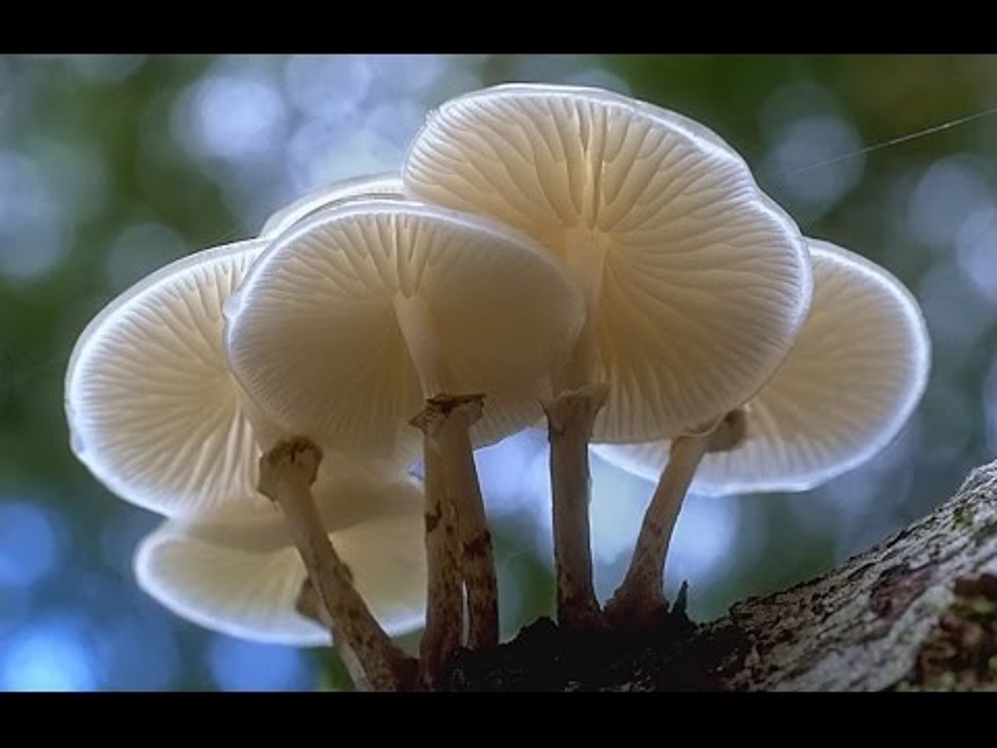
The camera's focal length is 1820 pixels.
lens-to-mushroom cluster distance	27.3 centimeters
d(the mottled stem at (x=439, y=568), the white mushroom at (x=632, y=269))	5.7 centimeters
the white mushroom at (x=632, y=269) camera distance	27.9 centimeters
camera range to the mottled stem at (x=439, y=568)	25.6 centimeters
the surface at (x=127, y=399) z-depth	28.6 centimeters
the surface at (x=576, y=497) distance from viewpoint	25.6 centimeters
